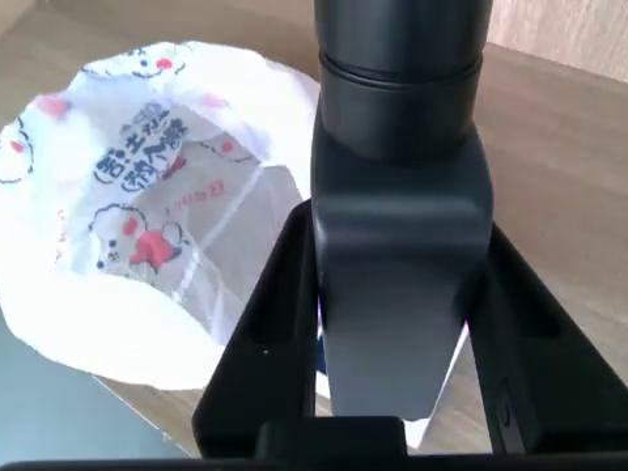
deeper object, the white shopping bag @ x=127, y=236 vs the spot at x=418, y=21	white shopping bag @ x=127, y=236
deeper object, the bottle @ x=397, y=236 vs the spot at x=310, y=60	spot at x=310, y=60
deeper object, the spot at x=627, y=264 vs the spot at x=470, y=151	spot at x=627, y=264
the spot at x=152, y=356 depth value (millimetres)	272
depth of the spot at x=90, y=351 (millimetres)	279
